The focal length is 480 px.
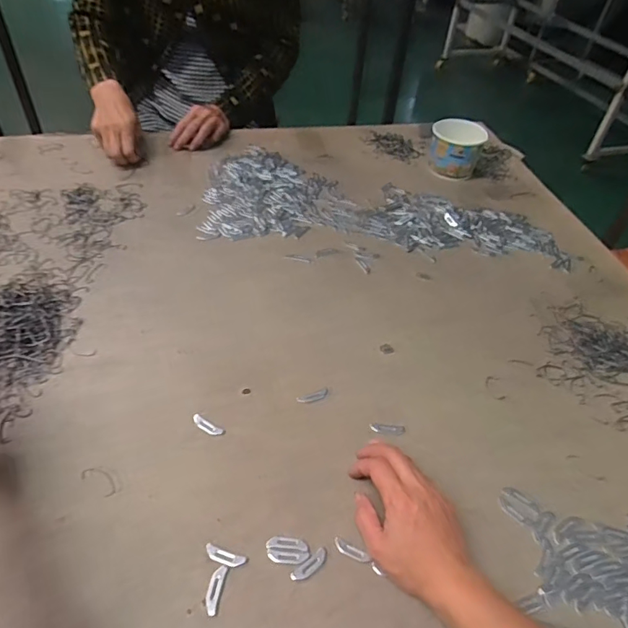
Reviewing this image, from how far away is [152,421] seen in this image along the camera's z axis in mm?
487

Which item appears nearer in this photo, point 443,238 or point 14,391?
point 14,391

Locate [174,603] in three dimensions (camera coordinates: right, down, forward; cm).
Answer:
(-11.0, 22.9, 37.7)

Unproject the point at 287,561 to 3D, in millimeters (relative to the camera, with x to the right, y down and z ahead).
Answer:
(-22, 208, 402)

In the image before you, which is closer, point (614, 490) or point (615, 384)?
point (614, 490)

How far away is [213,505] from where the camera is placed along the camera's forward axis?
431 millimetres

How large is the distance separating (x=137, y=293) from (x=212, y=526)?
0.317 m

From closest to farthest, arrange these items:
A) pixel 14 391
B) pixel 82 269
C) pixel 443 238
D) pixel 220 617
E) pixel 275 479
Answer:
pixel 220 617
pixel 275 479
pixel 14 391
pixel 82 269
pixel 443 238

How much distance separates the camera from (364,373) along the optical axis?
545mm

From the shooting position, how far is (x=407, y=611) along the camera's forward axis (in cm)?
37.6

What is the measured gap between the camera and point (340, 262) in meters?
0.675

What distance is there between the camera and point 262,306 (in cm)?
60.6

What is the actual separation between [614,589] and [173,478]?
0.394m

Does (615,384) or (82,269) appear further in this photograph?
(82,269)

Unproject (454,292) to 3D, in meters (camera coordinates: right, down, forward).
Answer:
(0.189, -0.030, 0.642)

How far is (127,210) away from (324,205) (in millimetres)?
301

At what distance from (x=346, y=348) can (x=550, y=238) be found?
1.315 ft

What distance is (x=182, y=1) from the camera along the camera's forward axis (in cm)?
89.3

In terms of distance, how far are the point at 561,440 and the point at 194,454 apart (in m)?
0.377

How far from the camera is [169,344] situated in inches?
21.90

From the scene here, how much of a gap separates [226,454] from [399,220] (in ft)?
1.506

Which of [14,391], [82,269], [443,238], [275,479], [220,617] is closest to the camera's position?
[220,617]

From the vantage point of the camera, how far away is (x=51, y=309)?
1.861 ft
